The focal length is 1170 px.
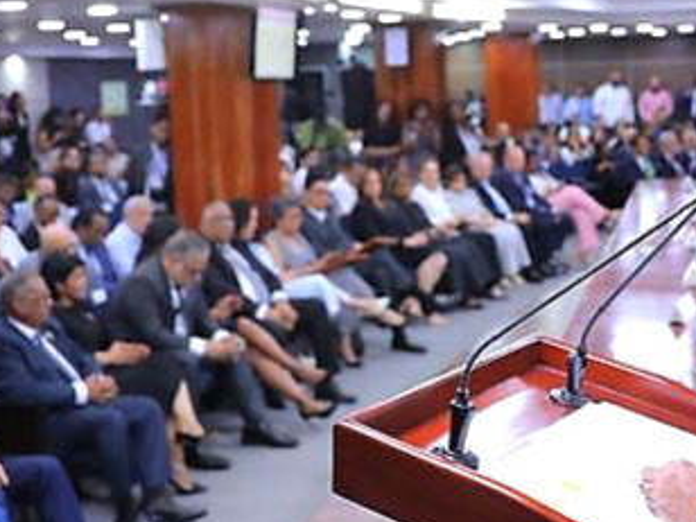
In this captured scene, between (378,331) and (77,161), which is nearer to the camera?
(378,331)

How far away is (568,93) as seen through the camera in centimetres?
2089

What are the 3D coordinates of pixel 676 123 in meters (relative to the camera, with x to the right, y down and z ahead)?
(4.96, -2.09, 17.53)

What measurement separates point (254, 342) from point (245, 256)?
683 mm

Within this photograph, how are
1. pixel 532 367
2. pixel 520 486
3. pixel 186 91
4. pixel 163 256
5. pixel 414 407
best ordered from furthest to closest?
1. pixel 186 91
2. pixel 163 256
3. pixel 532 367
4. pixel 414 407
5. pixel 520 486

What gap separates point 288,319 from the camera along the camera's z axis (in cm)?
597

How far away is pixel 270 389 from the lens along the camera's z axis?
5.88 metres

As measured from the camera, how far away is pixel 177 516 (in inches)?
174

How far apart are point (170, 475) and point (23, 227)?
4037 mm

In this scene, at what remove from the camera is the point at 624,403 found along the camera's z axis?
5.59ft

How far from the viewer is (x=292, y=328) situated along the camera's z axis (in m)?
6.08

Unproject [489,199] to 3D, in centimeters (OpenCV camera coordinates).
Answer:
(121, -53, 1000)

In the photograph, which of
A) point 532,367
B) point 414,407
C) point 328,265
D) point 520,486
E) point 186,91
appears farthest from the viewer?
point 186,91

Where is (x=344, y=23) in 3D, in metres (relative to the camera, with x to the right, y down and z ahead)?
(-0.04, -2.78, 13.53)

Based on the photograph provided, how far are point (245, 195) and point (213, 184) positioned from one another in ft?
0.90

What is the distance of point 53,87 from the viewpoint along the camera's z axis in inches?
776

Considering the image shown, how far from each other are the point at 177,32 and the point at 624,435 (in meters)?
7.18

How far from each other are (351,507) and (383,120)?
1005cm

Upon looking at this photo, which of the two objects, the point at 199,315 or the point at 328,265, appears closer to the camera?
the point at 199,315

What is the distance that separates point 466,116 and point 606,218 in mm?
5264

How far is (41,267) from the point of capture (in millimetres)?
4948

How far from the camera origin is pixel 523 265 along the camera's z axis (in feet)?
32.0

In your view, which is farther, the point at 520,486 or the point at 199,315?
the point at 199,315
